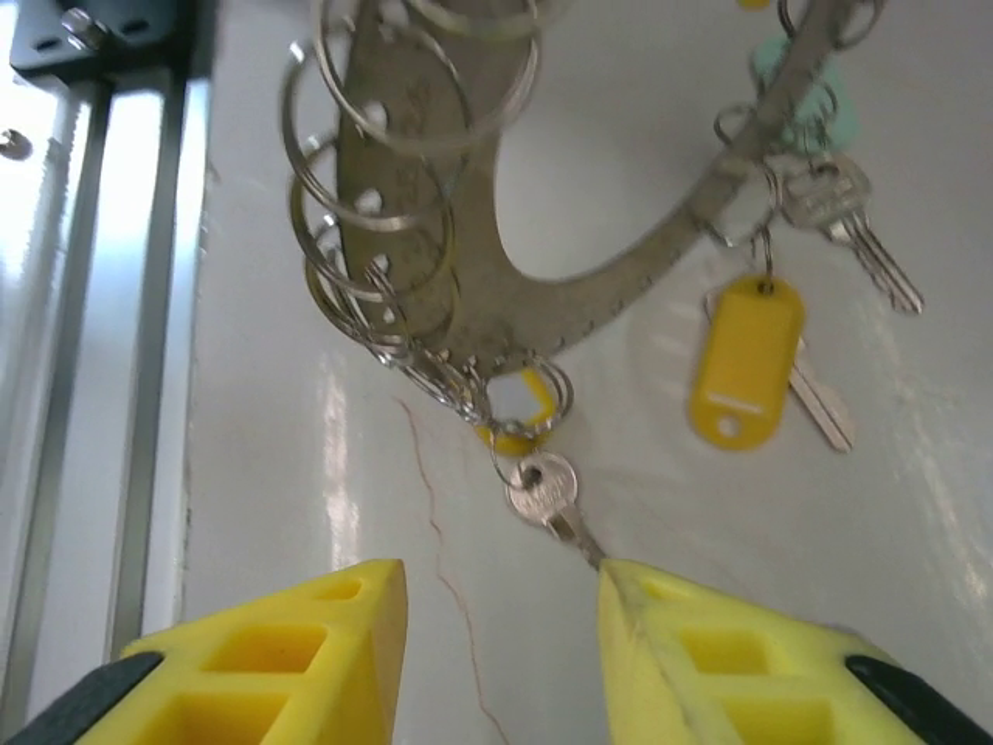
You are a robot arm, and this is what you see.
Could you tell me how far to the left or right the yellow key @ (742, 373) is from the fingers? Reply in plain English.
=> Best guess: 6.1 centimetres right.
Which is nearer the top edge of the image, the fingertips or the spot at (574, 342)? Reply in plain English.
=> The spot at (574, 342) is closer to the top edge than the fingertips.
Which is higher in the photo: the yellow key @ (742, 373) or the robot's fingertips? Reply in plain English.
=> In the photo, the yellow key @ (742, 373) appears higher than the robot's fingertips.
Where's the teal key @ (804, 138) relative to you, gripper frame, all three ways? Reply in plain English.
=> 9.0 centimetres right, 5.4 centimetres up and 12.4 centimetres forward in the gripper frame.
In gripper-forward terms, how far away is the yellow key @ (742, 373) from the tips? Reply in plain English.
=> Close to 6.9 centimetres.
